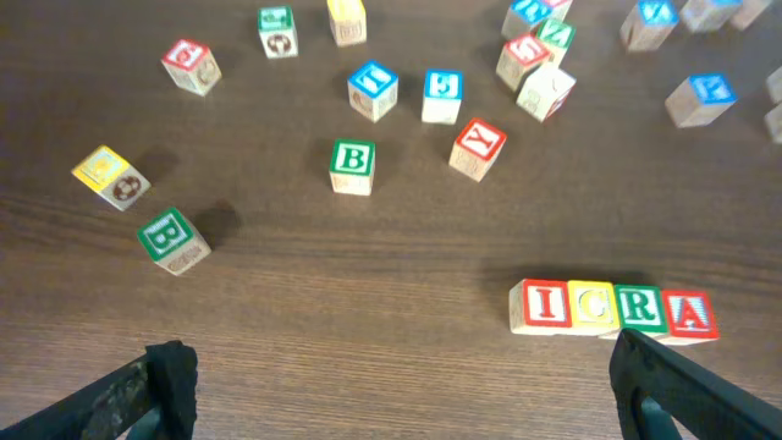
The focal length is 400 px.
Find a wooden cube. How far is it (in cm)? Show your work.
Pixel: (482, 139)
Edges: (462, 173), (489, 126)
Span in the image = √((489 - 462)² + (173 - 126)²) = 54 px
Physical span ≈ 4.2 cm
Distance = focal length · physical span / span in the image = 400 · 4.2 / 54 = 31.1 cm
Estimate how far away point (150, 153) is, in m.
0.332
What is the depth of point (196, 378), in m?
0.089
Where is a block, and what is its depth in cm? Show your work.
Pixel: (104, 171)
Edges: (99, 193), (124, 160)
Span in the image = √((124 - 99)² + (193 - 160)²) = 41 px
Physical span ≈ 2.9 cm
Distance = focal length · physical span / span in the image = 400 · 2.9 / 41 = 28.3 cm
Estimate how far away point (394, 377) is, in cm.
26.2
